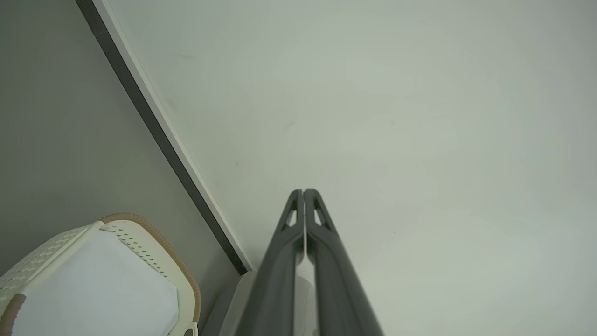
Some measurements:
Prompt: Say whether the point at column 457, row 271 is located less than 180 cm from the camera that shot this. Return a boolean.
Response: true

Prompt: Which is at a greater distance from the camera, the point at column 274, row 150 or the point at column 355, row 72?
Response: The point at column 274, row 150 is farther.

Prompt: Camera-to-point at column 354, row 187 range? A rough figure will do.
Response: Estimated at 64 cm.

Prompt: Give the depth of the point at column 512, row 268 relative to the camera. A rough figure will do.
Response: The camera is 73 cm from the point at column 512, row 268.

